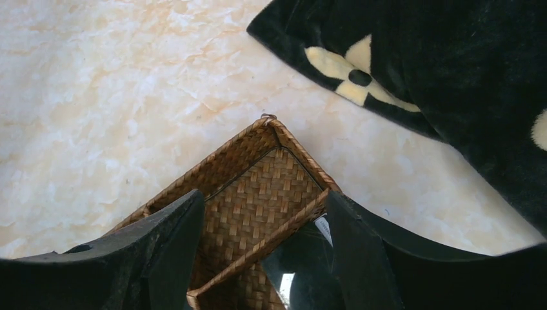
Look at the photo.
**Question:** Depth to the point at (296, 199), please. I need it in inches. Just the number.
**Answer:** 12.3

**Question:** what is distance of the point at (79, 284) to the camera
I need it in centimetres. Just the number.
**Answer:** 5.2

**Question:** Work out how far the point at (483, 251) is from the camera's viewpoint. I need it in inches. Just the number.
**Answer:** 10.7

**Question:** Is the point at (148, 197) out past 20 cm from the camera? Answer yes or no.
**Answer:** yes

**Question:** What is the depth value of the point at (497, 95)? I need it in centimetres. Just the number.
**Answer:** 21.1

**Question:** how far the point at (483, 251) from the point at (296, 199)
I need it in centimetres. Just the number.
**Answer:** 19.2

